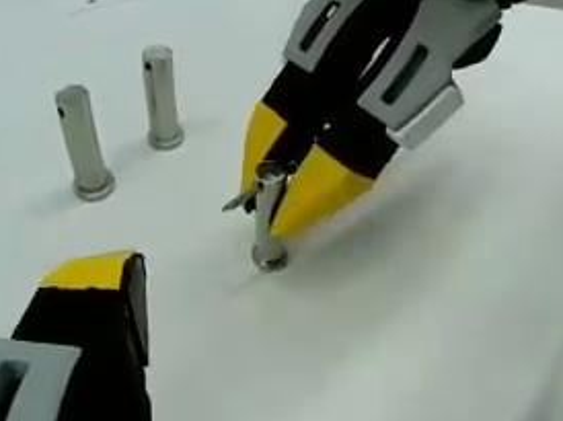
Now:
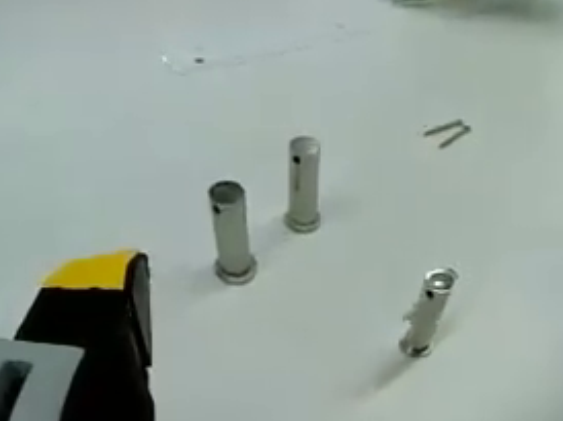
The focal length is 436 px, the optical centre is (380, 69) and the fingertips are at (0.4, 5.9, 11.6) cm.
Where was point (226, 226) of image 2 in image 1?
[74, 134]
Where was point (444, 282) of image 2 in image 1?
[272, 171]
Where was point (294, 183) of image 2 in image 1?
[151, 95]
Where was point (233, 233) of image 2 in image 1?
[81, 141]
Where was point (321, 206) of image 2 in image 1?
[184, 122]
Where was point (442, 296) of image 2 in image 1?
[274, 187]
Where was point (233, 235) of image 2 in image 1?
[82, 144]
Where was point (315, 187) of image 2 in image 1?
[172, 99]
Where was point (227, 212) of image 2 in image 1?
[72, 116]
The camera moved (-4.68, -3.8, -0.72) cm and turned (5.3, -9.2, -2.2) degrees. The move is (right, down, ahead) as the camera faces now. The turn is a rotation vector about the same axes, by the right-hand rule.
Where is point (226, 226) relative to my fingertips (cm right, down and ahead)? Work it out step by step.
Match in image 1: (74, 134)
Lens distortion: too large to triangulate
Estimated depth ≈ 20.8 cm
Right of the camera ≈ -8.1 cm
Down from the camera ≈ 8.2 cm
From the fingertips = (right, down, depth) - fingertips = (-8.1, 8.2, 20.8) - (0.4, 5.9, 11.6) = (-8.5, 2.3, 9.2) cm
Between the fingers? no
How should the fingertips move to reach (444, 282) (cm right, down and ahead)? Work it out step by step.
Match in image 1: (272, 171)
Lens distortion: too large to triangulate
Estimated depth ≈ 17.8 cm
Right of the camera ≈ 2.9 cm
Down from the camera ≈ 9.6 cm
From the fingertips = (right, down, depth) - fingertips = (2.9, 9.6, 17.8) - (0.4, 5.9, 11.6) = (2.5, 3.7, 6.2) cm
Between the fingers? no
